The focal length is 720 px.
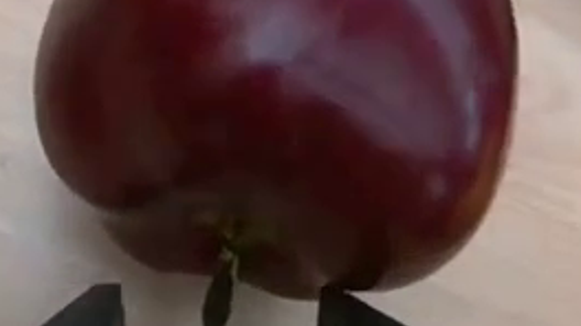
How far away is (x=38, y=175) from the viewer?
137mm

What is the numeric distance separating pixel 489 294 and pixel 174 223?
3.21 inches

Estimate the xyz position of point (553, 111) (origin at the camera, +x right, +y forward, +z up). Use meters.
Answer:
(0.057, 0.171, 0.011)

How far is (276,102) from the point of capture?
0.085 metres

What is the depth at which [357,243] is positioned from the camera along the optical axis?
96 mm

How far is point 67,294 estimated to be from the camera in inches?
5.23

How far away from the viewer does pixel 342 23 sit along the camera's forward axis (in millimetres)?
87

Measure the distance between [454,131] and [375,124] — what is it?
11mm

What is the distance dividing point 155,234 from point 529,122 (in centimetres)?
9.8

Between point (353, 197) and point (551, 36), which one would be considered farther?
point (551, 36)

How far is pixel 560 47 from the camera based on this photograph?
17.6 cm

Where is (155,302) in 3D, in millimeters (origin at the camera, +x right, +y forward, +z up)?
(-27, 137, -27)

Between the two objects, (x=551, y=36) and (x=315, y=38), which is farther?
(x=551, y=36)

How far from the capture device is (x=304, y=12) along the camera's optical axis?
0.086 meters

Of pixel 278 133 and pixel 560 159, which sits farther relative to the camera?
pixel 560 159

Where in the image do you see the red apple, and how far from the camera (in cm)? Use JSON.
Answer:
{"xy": [278, 47], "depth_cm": 8.5}

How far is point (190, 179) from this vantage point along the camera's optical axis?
9.1 centimetres
